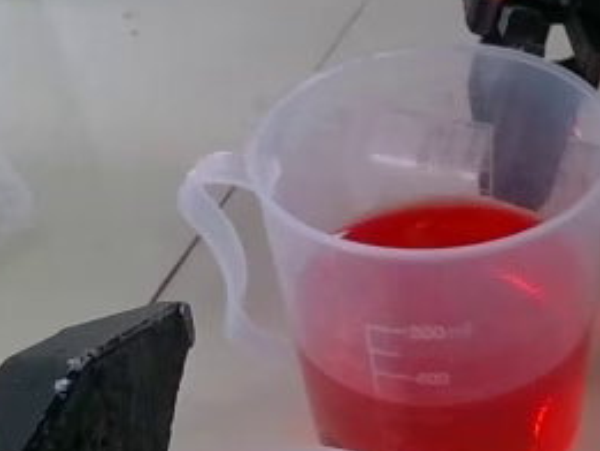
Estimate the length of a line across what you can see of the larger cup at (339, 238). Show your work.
Actual size: about 11.8 cm
Opposite edges: (180, 192), (592, 313)
Apparent size = sqrt((592 - 180)^2 + (313 - 192)^2) = 429 px
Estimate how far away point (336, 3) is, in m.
0.509
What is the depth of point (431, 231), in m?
0.281
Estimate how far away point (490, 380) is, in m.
0.232
